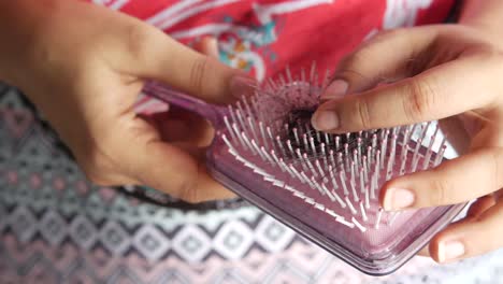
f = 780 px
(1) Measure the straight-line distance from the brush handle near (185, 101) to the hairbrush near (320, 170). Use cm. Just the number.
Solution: 9.0
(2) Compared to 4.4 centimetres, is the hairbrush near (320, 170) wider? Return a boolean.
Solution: true
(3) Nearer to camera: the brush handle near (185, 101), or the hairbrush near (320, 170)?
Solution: hairbrush
